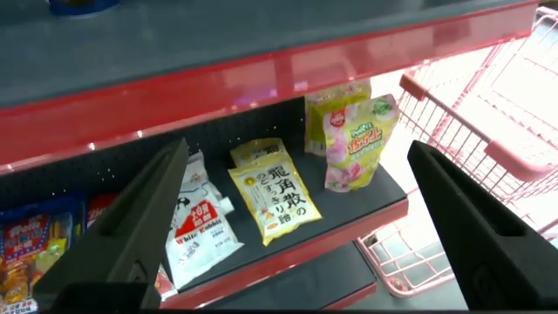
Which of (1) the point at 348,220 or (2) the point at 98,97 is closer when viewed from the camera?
(2) the point at 98,97

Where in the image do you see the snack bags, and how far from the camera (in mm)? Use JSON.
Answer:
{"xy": [275, 201], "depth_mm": 594}

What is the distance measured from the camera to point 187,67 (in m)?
0.21

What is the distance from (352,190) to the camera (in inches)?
25.42

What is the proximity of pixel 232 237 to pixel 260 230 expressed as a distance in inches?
2.28

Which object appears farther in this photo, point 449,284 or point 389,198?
point 449,284

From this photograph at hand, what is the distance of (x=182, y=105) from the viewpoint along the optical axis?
0.22m

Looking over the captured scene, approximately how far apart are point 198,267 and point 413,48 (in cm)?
47.6

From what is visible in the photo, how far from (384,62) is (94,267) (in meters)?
0.27

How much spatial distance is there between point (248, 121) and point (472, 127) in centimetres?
44.7

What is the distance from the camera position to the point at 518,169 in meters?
0.43

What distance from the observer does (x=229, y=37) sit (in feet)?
0.78

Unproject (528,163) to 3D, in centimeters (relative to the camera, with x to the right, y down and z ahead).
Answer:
(37.3, 0.1, 42.0)

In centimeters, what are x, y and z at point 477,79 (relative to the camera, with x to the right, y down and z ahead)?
(53.9, -22.3, 76.2)

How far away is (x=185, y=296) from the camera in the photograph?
507 mm

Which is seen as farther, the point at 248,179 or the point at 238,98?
the point at 248,179

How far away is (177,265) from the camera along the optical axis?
51.6 cm

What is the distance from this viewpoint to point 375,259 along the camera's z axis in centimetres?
92.0
